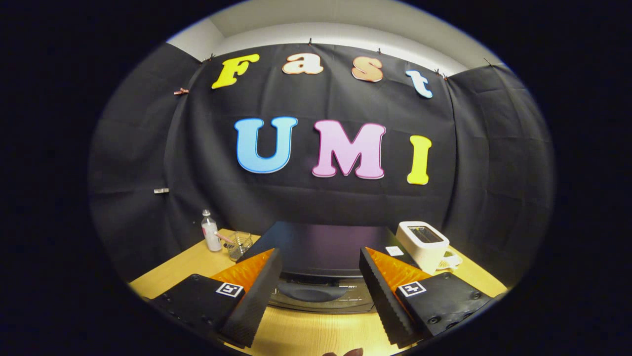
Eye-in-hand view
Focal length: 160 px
* **straight-line distance the spot at pixel column 421, row 190 to the toaster oven near column 321, row 249:** 802 mm
* **the toaster oven near column 321, row 249 depth (from camera):** 274 mm
* **the spot at pixel column 342, row 102 depth (from camera):** 732 mm
